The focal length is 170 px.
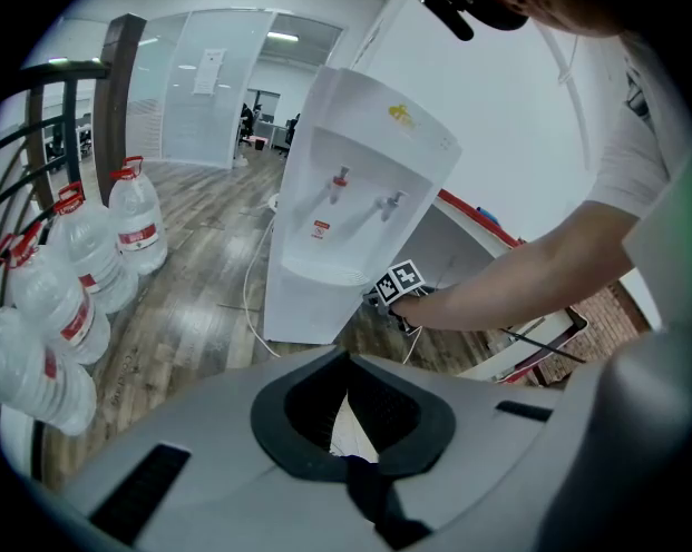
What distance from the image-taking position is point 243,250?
0.968 metres

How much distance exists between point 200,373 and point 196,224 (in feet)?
3.454

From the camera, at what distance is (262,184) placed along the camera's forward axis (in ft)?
6.313

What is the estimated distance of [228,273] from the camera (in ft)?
2.659

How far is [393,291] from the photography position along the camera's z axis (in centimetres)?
34.2

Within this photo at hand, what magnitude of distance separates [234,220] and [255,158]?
293.9 cm

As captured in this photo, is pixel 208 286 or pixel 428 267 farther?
pixel 428 267

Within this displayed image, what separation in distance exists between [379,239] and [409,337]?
81.0 centimetres

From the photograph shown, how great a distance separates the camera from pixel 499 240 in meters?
0.352

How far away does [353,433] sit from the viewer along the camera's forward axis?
1.673ft

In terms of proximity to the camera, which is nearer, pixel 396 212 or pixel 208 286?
pixel 396 212

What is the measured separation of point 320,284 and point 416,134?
1.205ft

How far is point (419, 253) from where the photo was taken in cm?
104.8

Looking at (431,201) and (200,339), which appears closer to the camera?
(431,201)

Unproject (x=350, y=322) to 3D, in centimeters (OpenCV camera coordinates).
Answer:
(2.4, 25.3, 90.0)

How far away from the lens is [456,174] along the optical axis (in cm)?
68.5

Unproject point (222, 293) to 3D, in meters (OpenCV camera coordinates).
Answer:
(-0.603, 0.084, 0.713)
